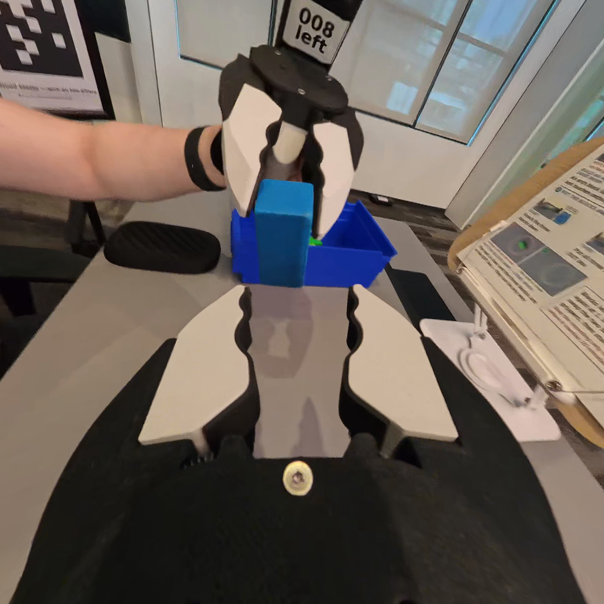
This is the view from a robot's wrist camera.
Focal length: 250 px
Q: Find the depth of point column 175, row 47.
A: 201.3cm
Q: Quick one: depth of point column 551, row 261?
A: 32.0cm
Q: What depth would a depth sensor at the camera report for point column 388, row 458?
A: 6.8cm
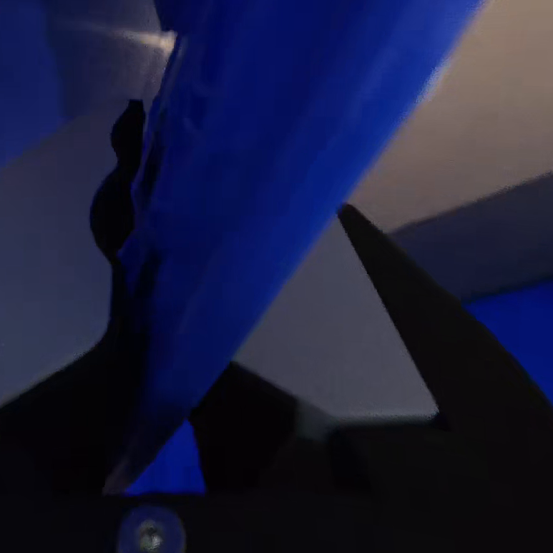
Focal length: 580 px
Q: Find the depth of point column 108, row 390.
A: 7.5cm
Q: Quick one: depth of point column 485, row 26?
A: 13.3cm
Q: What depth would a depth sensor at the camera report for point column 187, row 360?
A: 6.9cm
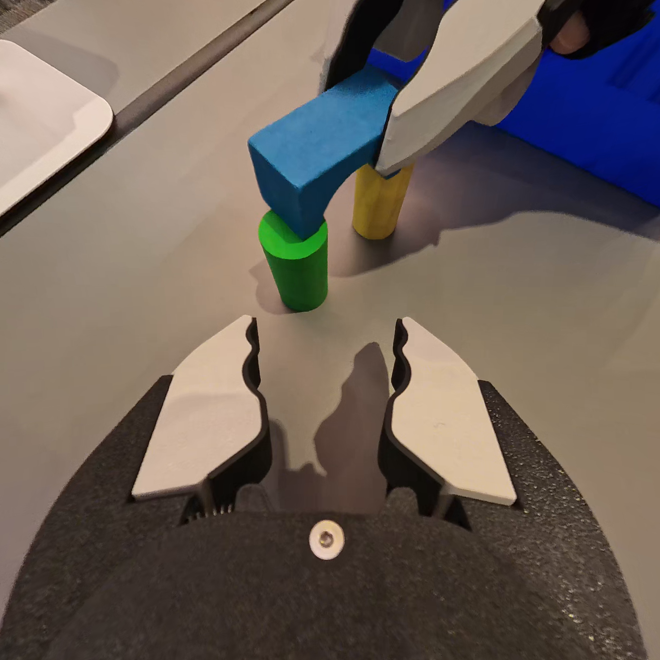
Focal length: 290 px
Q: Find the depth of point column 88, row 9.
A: 27.6cm
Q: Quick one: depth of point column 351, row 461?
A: 15.6cm
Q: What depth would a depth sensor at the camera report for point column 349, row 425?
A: 16.2cm
